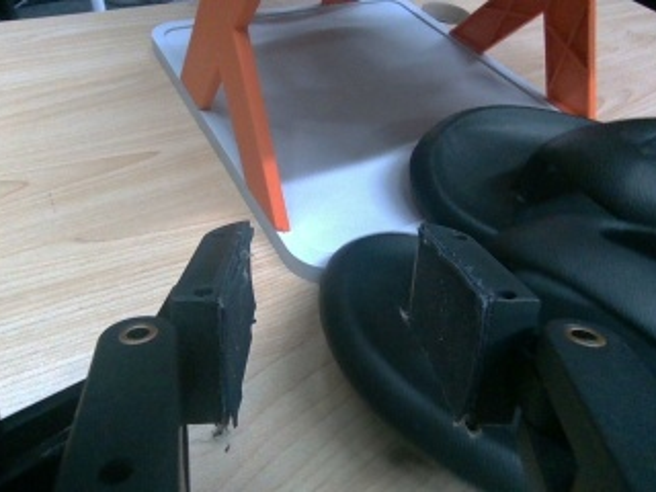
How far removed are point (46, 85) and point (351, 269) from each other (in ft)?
0.830

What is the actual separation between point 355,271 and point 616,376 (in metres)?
0.127

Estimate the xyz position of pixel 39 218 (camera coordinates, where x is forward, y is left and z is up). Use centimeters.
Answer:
(21.5, 14.7, 1.4)

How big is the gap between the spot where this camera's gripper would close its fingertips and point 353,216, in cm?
12.6

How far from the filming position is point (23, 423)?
0.197 feet

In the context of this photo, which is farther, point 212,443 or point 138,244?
point 138,244

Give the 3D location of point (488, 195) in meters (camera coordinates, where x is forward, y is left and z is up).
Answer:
(0.241, -0.084, 0.026)

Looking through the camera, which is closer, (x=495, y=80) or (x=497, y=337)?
(x=497, y=337)

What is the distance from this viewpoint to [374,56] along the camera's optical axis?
34.9cm

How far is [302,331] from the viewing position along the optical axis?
0.197 metres

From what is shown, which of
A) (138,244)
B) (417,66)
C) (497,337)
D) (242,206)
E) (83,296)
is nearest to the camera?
(497,337)

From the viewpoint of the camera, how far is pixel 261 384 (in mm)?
179

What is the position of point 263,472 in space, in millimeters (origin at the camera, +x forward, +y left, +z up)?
(158, 23, -81)

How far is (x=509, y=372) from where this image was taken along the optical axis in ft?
0.260

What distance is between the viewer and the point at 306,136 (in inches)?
10.75

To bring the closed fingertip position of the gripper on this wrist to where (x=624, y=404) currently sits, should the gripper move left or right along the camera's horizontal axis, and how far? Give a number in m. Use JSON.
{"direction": "right", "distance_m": 0.036}

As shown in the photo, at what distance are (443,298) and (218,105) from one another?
22.9 cm

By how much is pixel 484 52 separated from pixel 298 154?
211 millimetres

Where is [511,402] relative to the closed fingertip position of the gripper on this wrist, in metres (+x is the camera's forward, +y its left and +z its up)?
(-0.033, -0.032, -0.020)

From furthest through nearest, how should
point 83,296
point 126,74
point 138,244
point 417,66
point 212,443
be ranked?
point 417,66 → point 126,74 → point 138,244 → point 83,296 → point 212,443

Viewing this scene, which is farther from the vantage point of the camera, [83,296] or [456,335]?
[83,296]

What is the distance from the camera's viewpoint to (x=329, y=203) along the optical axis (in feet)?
0.786

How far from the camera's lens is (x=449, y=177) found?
24.5 centimetres

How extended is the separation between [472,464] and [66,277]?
0.181 meters

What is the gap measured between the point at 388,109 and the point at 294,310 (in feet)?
0.548

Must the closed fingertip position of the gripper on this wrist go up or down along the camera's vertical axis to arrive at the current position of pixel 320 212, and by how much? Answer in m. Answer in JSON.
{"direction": "up", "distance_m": 0.025}

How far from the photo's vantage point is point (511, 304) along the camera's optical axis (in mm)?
76
